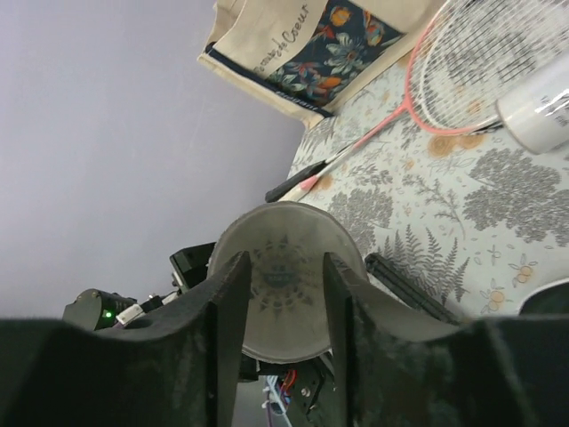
Does the pink-rimmed racket lie on the left-hand or right-hand side of the gripper? Return JSON.
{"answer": "right"}
From where this photo was taken, how far away is the pink-rimmed racket in m? Return JSON.
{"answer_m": 0.421}
